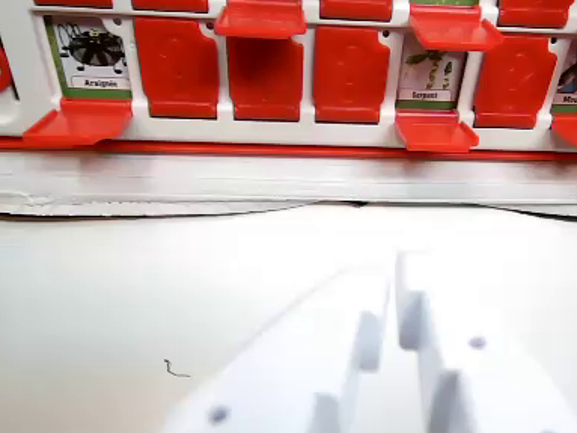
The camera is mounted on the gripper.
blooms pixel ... No blooms in view
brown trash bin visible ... No
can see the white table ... Yes
